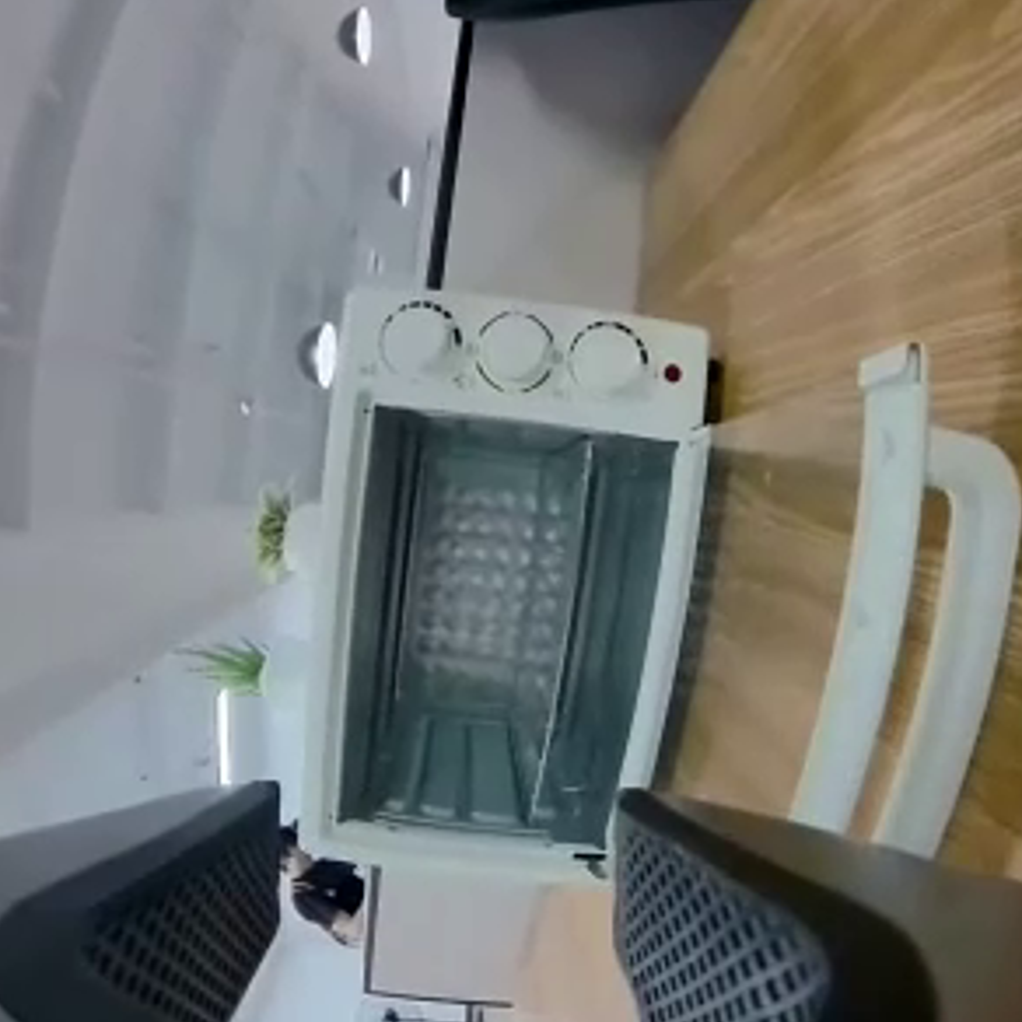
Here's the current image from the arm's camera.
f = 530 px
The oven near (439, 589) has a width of 25cm.
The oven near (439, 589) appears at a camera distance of 58cm.
